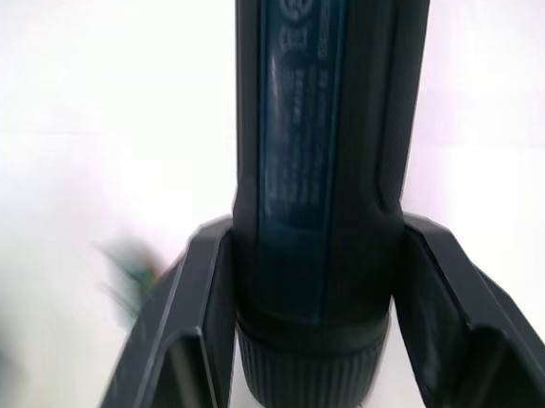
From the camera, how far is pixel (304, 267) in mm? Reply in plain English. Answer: The camera's distance to pixel (304, 267) comes out to 72 millimeters.
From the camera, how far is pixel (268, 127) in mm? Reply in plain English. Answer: The camera's distance to pixel (268, 127) comes out to 66 millimeters.
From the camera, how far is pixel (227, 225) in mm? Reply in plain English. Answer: The camera's distance to pixel (227, 225) comes out to 82 millimeters.
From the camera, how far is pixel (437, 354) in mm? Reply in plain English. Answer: The camera's distance to pixel (437, 354) comes out to 64 millimeters.
